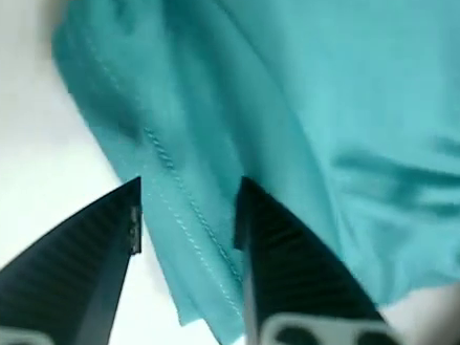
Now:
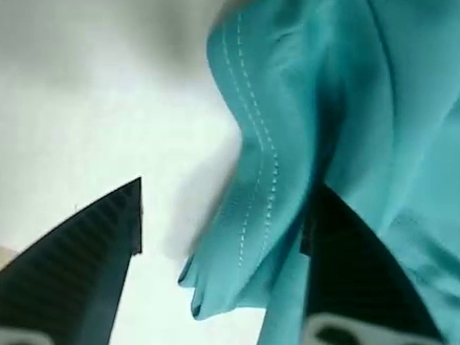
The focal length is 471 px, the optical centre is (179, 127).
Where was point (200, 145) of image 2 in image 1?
[75, 148]
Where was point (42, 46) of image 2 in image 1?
out of view
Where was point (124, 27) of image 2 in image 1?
out of view
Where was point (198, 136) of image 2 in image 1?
[69, 140]
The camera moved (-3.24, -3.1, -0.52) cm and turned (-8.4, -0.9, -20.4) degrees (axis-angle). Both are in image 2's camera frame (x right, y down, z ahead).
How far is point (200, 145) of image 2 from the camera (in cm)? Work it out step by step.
Same point in image 1: (75, 148)
Lens distortion: small
With the camera's turn undone = (75, 148) rotated by (8.4, 0.9, 20.4) degrees = (93, 44)
Parallax in x = 93 - 200 = -107 px
Pixels from centre = 93 - 179 = -86 px
Depth = (focal length * move right - pixels from centre * move ahead) / parallax = (471 * (-3.24) - (-86) * (-0.52)) / (-107) = (-1526.04 - 44.72) / (-107) = -1570.76 / (-107) = 14.7 cm
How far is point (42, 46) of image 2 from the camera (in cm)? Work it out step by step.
Same point in image 1: out of view, so can't triangulate
Estimated depth ≈ 13.8 cm
